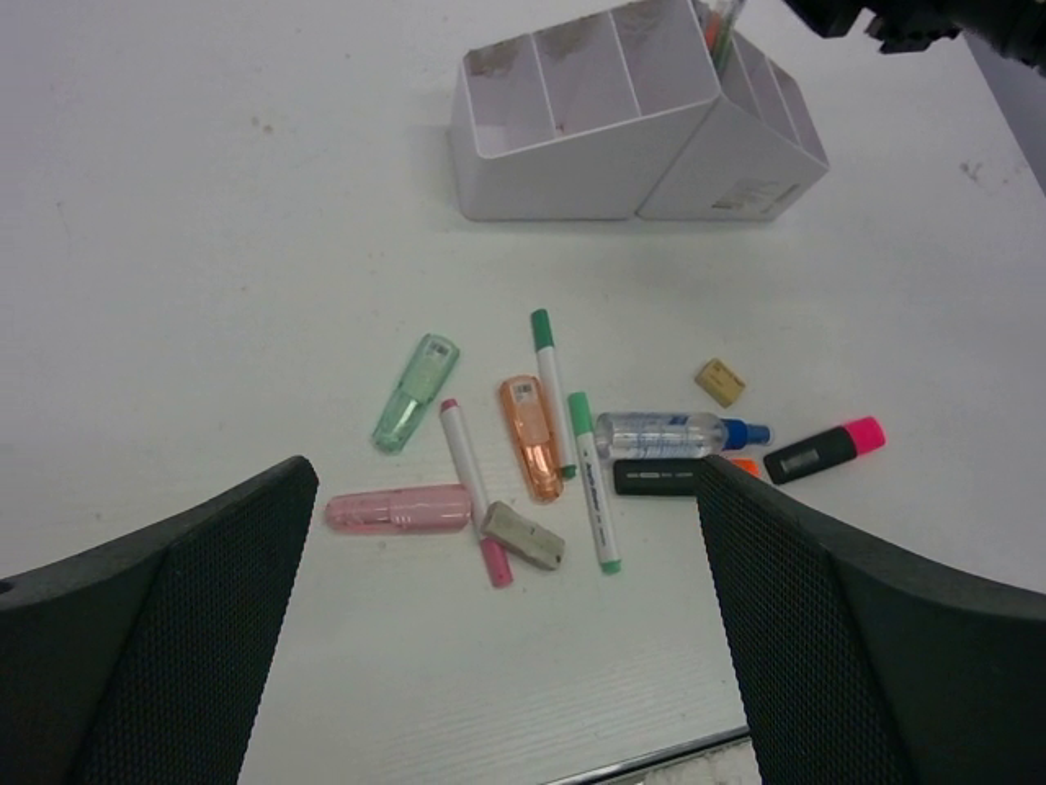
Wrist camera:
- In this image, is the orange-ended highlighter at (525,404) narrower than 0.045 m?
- yes
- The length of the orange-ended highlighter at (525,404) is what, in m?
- 0.085 m
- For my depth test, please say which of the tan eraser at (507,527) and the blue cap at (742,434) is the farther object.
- the blue cap
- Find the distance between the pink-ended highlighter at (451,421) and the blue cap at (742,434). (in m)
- 0.204 m
